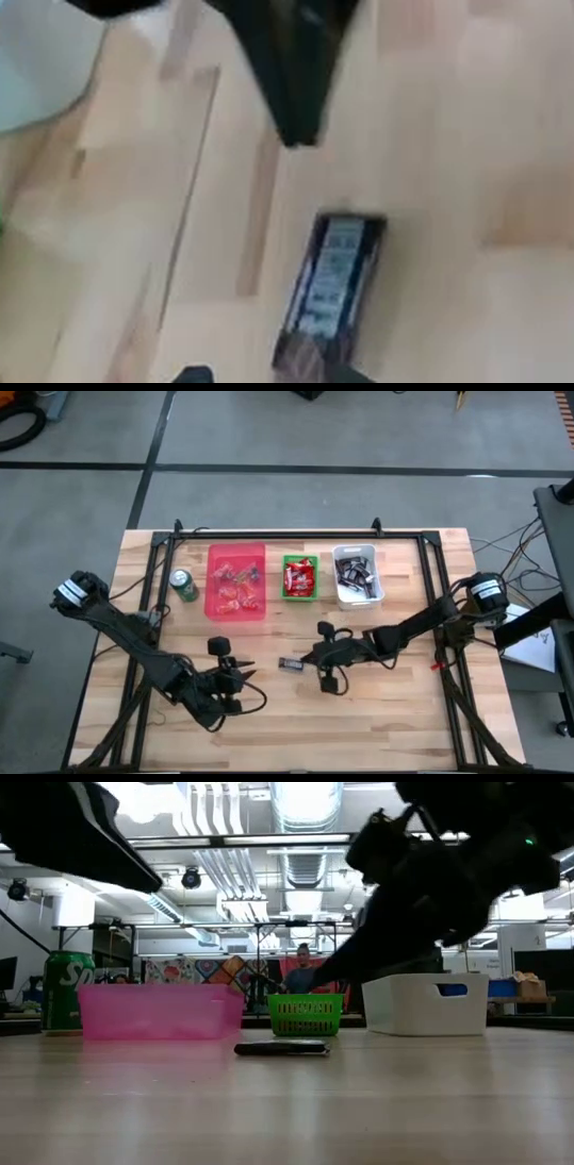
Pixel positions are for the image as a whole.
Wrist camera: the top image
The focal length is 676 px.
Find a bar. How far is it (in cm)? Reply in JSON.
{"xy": [329, 292], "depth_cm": 25.7}
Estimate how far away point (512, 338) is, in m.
0.226
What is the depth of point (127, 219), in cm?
34.2
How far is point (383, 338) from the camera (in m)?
0.246
